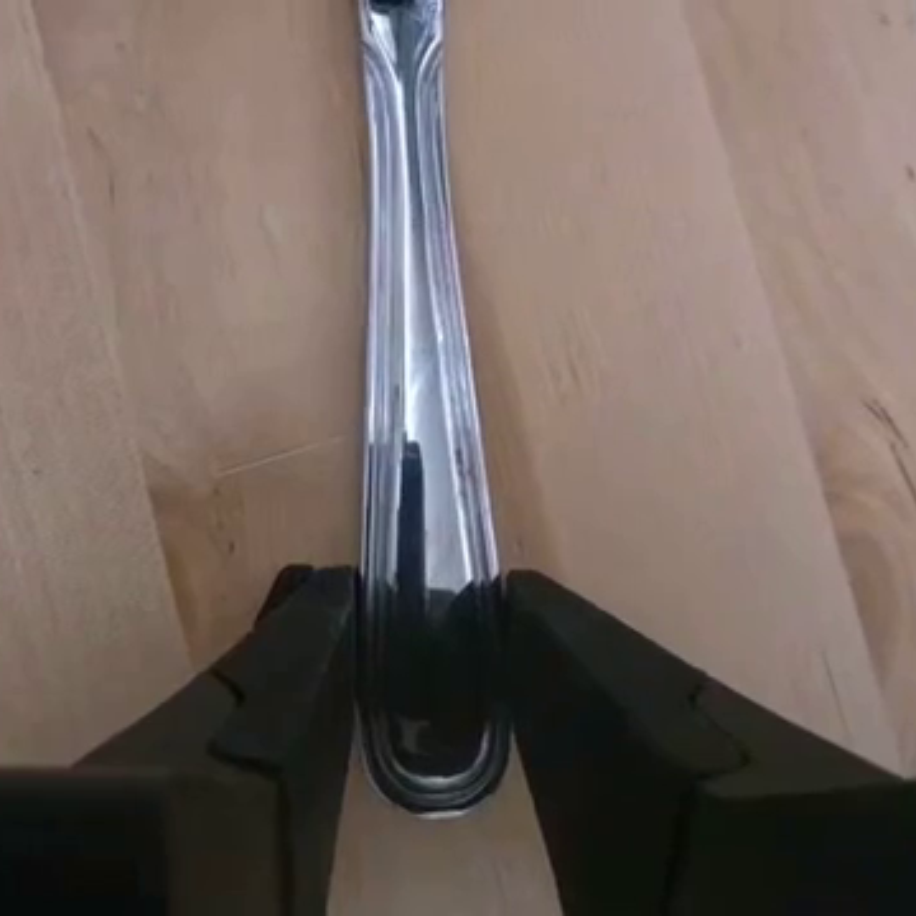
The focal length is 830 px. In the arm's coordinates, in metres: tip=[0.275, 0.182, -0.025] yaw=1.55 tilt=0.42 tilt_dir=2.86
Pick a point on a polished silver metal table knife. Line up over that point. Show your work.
Polished silver metal table knife: pixel (416, 382)
Going straight down, the gripper lands at: (441, 602)
Gap right in the picture ≈ -0.005 m
Gap up in the picture ≈ 0.028 m
Picture right, in the arm's axes = (cos(yaw), sin(yaw)) = (cos(1.55), sin(1.55)) = (0.021, 1.000)
Picture up, in the arm's axes = (-sin(yaw), cos(yaw)) = (-1.000, 0.021)
Move = gap right × picture right + gap up × picture up = -0.005 × (0.021, 1.000) + 0.028 × (-1.000, 0.021) = (-0.028, -0.004) m
New position = tip + move = (0.275, 0.182) + (-0.028, -0.004) = (0.247, 0.178) m
Length of the move = √((-0.028)² + (-0.004)²) = 0.028 m
Lined up already (within 0.02 m)? 0.028 ≥ 0.02, so no
